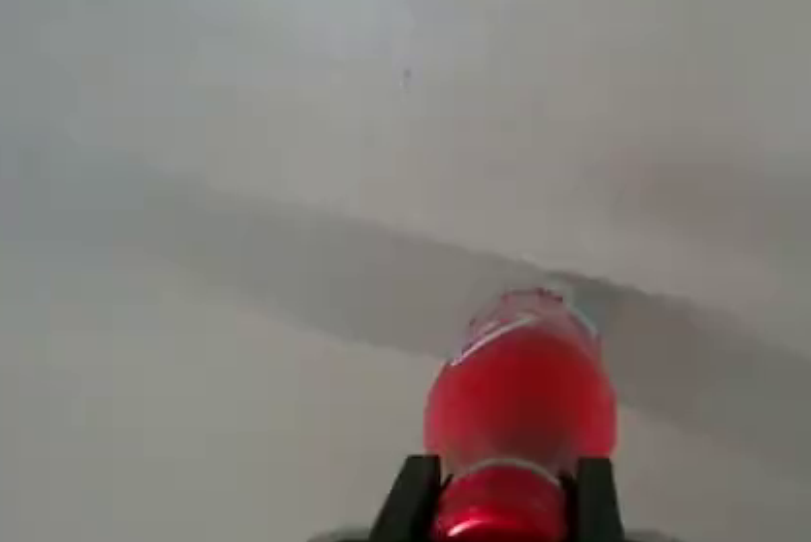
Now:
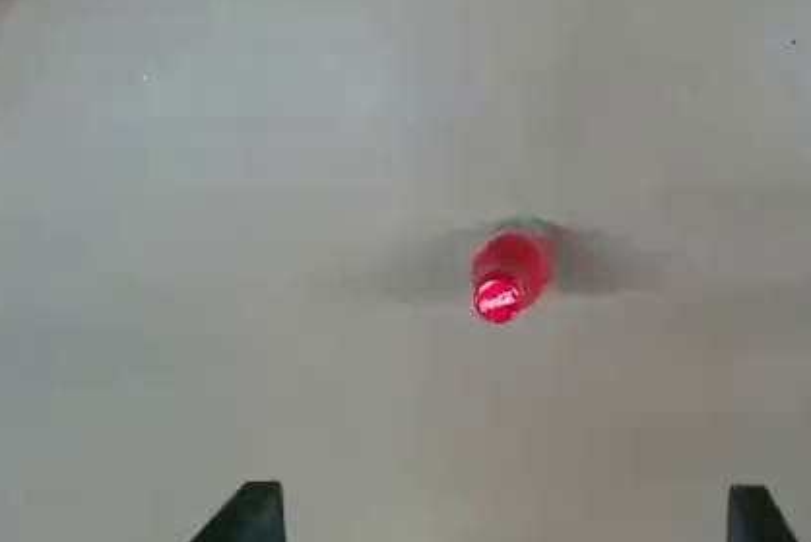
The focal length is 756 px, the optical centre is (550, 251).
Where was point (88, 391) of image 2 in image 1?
out of view
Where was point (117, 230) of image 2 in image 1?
out of view
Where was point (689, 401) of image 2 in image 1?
out of view
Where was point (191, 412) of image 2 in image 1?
out of view
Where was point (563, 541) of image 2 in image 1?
out of view
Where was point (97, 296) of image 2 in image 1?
out of view
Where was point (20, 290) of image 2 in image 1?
out of view
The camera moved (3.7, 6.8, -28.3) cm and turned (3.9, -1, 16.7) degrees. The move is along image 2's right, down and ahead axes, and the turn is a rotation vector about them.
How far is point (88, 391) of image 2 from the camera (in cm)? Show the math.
Same point in image 1: out of view, so can't triangulate
Estimated depth ≈ 63.6 cm
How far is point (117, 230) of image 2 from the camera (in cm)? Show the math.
Same point in image 1: out of view, so can't triangulate
Estimated depth ≈ 61.2 cm
